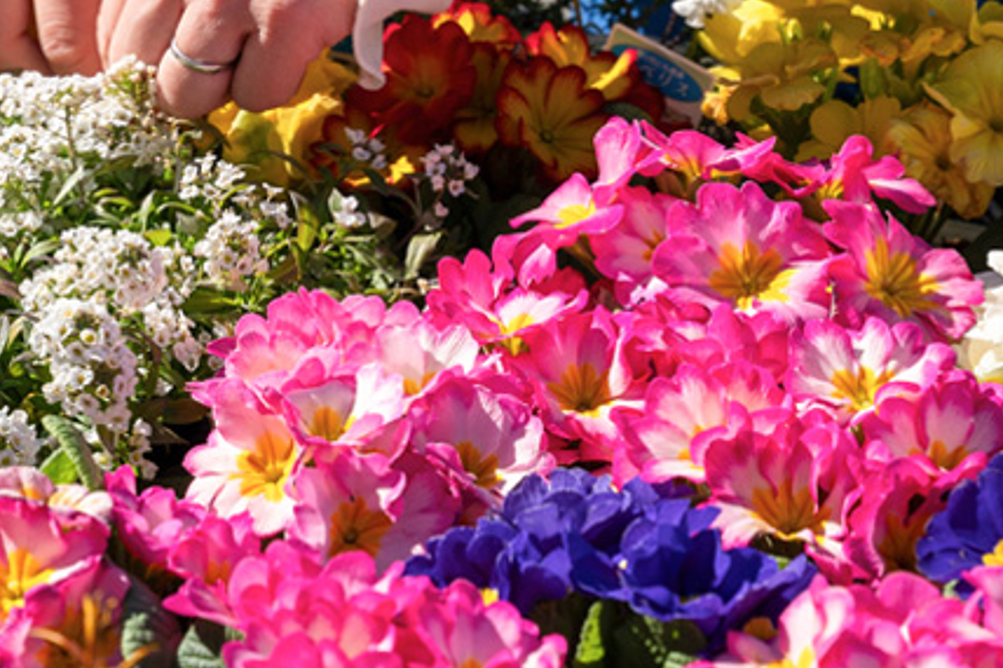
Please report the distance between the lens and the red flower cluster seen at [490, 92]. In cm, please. approximately 97.5 centimetres
